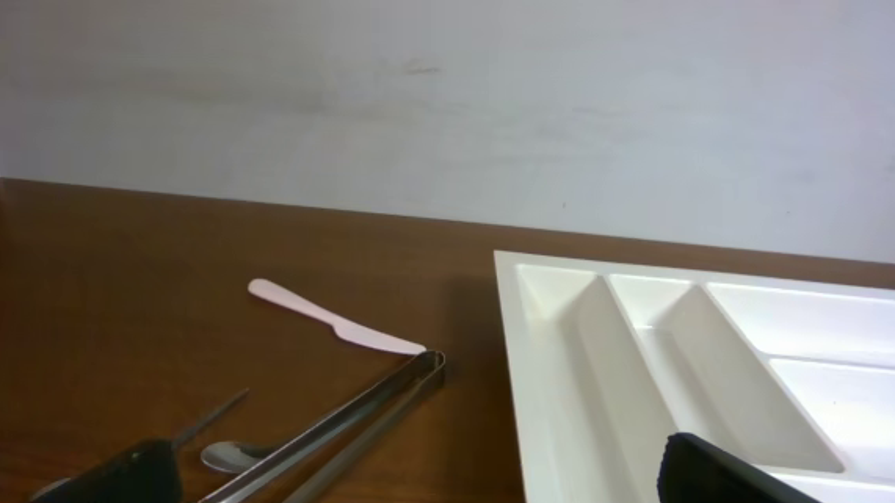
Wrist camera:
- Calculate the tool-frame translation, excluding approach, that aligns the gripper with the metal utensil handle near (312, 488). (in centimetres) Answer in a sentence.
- The in-plane displacement between the gripper axis and the metal utensil handle near (312, 488) amounts to 6.1 cm to the left and 15.2 cm down.
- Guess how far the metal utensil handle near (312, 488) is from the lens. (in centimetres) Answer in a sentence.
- The z-distance from the camera to the metal utensil handle near (312, 488) is 27.9 cm.
